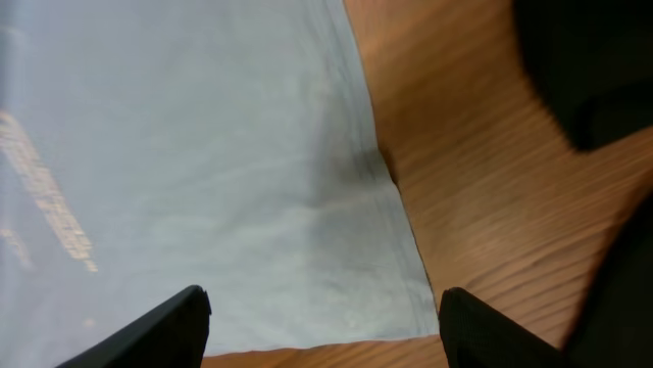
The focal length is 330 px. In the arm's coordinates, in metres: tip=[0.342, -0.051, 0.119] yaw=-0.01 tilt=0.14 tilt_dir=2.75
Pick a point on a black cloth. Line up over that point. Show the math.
Black cloth: pixel (586, 37)
Going straight down, the gripper lands at: (350, 167)
Gap right in the image ≈ 0.108 m
Gap up in the image ≈ 0.075 m
Image right, in the arm's axes = (cos(yaw), sin(yaw)) = (cos(-0.01), sin(-0.01)) = (1.000, -0.010)
Image up, in the arm's axes = (-sin(yaw), cos(yaw)) = (0.010, 1.000)
Move = gap right × image right + gap up × image up = 0.108 × (1.000, -0.010) + 0.075 × (0.010, 1.000) = (0.109, 0.074) m
Target = tip + move = (0.342, -0.051) + (0.109, 0.074) = (0.451, 0.023) m
Distance to move = √(0.109² + 0.074²) = 0.132 m
Lined up to begin with (within 0.02 m)? 0.132 ≥ 0.02, so no
